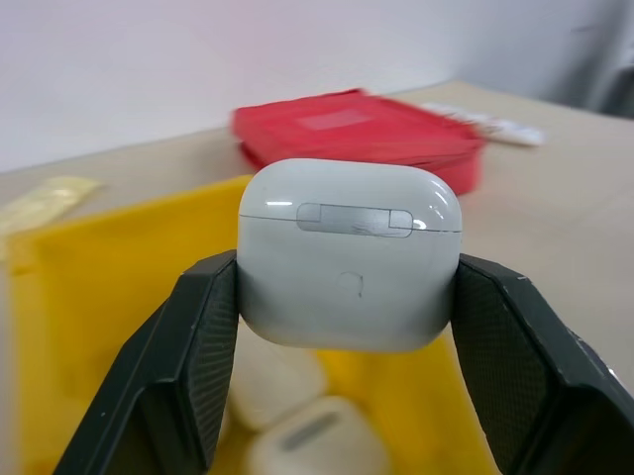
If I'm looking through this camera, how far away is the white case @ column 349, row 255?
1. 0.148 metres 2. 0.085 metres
2
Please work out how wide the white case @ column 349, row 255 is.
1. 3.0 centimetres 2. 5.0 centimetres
2
